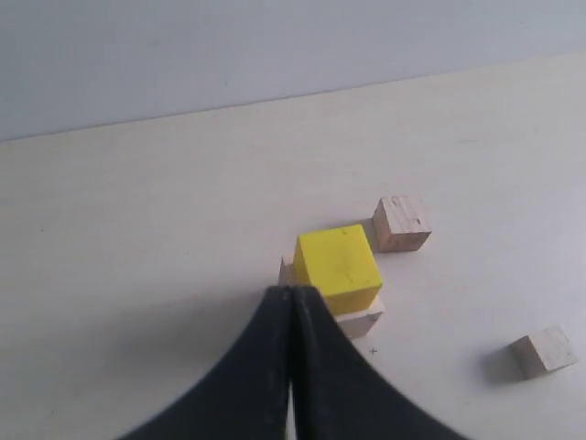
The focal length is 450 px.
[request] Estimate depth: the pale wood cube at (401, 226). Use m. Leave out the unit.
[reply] 0.518
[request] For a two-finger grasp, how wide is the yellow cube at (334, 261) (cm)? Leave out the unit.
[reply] 7.3
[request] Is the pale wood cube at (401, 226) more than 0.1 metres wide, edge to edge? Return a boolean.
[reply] false
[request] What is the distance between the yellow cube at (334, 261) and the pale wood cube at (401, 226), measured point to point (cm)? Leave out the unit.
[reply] 16.2
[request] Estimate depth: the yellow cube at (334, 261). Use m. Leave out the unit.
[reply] 0.385
